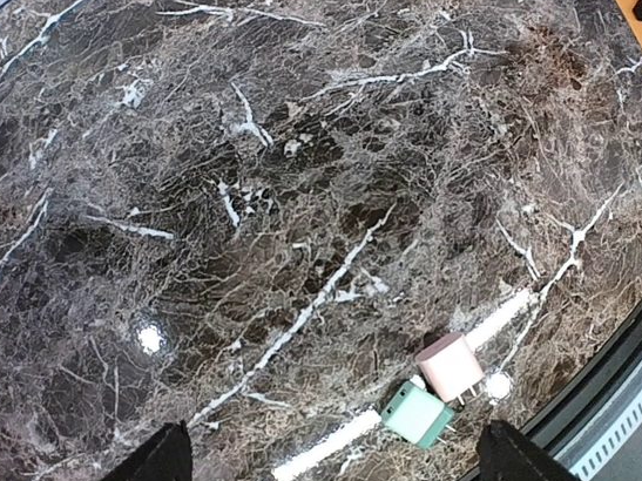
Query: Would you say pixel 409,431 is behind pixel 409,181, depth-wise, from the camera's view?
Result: No
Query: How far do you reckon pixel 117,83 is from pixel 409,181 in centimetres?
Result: I'd say 28.4 cm.
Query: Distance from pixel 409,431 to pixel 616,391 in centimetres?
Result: Somewhere around 25.2 cm.
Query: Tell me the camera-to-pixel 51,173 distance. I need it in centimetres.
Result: Close to 31.2 cm.
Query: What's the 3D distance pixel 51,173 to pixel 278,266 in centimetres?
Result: Just about 23.2 cm.
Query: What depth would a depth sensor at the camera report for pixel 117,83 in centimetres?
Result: 32.7 cm or so.
